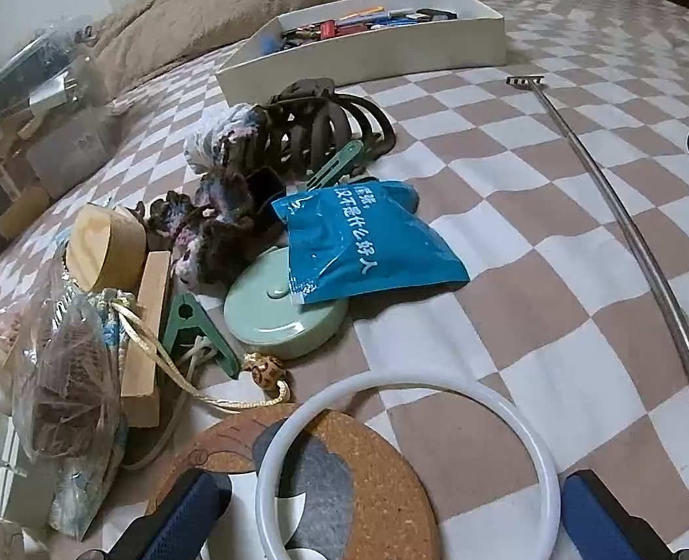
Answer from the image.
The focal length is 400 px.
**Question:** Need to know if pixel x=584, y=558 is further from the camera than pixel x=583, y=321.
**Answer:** no

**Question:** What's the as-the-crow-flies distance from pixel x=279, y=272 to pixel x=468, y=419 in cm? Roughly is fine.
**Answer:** 9 centimetres

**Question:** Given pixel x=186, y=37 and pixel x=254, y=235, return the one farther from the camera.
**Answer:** pixel x=186, y=37

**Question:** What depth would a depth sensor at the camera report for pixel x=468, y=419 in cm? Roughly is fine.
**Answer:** 11 centimetres

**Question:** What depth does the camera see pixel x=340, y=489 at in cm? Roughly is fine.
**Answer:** 10 centimetres

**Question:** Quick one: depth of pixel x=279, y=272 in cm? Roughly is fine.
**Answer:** 16 centimetres

